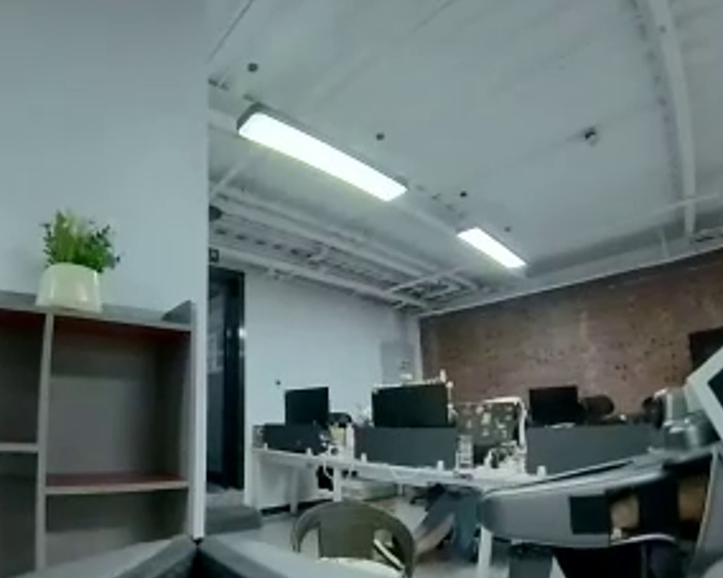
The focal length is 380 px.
Question: How far from the camera would you say the plant at 80,248 is in cm? Answer in JSON.
Answer: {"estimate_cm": 48.1}

Question: What's the depth to the point at 497,291 in cm? Answer in JSON.
Answer: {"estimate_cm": 494.0}

Question: Identify whichever of the point at 85,184 and the point at 126,92 lies farther from the camera. Answer in JSON.
Answer: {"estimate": "point at 126,92"}

Question: What is the depth separation between the point at 26,202 and the point at 220,184, the farther of the two in cm? Answer in JSON.
Answer: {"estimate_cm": 191.8}

Question: What's the z-distance of the point at 49,103 from the camera in cm? Answer in JSON.
Answer: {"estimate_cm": 60.3}

Question: Measure the point at 85,184 to the plant at 80,248, straight line. Give it in cm. Answer in JSON.
Answer: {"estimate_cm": 23.2}

